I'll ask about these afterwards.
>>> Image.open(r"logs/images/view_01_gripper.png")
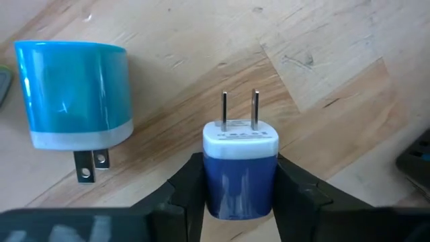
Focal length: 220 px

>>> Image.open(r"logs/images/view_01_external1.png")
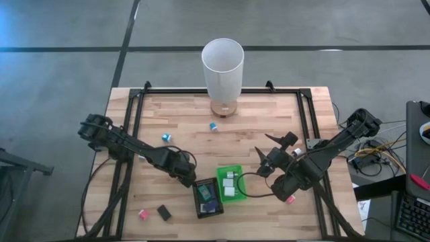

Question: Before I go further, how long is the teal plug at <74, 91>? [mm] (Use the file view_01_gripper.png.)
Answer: 50 millimetres

